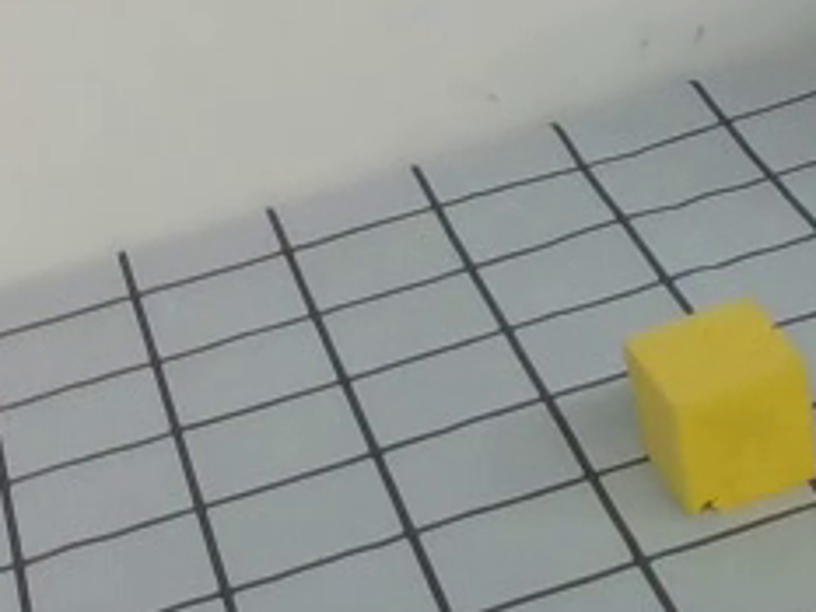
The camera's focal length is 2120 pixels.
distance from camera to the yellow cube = 521 millimeters
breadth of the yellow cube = 46 millimeters
